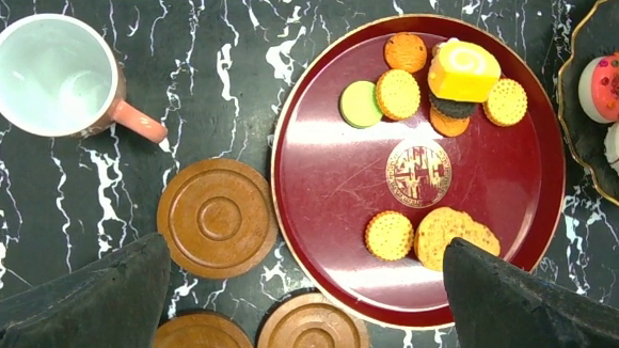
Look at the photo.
Input: A speaker who always confuses left and right asks for 'the right one' of the pinkish cup and the cookie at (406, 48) in this picture. Which do they actually want, the cookie or the pinkish cup?
Output: The pinkish cup
Input: A list of the two items meant to run from left to right was accidentally written right to left. Which item heads that mistaken list, the cookie or the pinkish cup?
Output: The cookie
